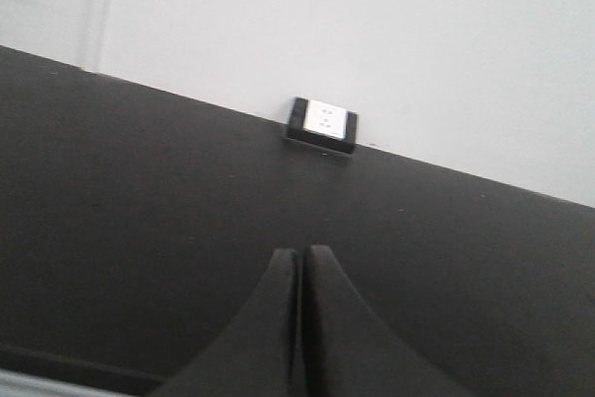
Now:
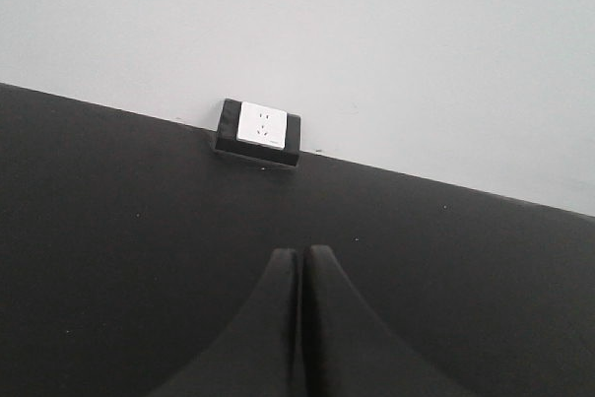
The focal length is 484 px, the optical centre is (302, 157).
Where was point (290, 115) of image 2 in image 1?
[349, 112]
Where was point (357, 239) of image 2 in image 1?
[402, 211]
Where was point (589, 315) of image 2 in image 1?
out of view
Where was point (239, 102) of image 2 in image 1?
[307, 100]
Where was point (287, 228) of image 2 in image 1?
[344, 197]
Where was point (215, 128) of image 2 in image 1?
[286, 121]
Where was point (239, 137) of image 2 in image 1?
[306, 128]
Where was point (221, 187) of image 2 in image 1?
[291, 165]
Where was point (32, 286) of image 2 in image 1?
[164, 212]
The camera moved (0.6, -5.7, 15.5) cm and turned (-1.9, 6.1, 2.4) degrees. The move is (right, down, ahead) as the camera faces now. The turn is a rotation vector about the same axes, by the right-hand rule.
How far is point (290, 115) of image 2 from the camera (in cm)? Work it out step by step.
In image 1: (349, 112)
Lens distortion: small
With the camera's turn undone = (349, 112) rotated by (1.9, -6.1, -2.4) degrees = (295, 95)
Parallax in y = 95 - 115 = -20 px
Pixels from centre = 95 - 157 = -62 px
Depth = (focal length × move down - pixels from centre × move ahead) / parallax = (484 × (-5.7) - (-62) × 15.5) / (-20) = (-2758.8 - (-961)) / (-20) = -1797.8 / (-20) = 89.9 cm
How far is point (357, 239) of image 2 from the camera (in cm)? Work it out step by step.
In image 1: (402, 211)
Lens distortion: small
With the camera's turn undone = (402, 211) rotated by (1.9, -6.1, -2.4) degrees = (351, 191)
Parallax in y = 191 - 239 = -48 px
Pixels from centre = 191 - 157 = 34 px
Depth = (focal length × move down - pixels from centre × move ahead) / parallax = (484 × (-5.7) - 34 × 15.5) / (-48) = (-2758.8 - 527) / (-48) = -3285.8 / (-48) = 68.5 cm
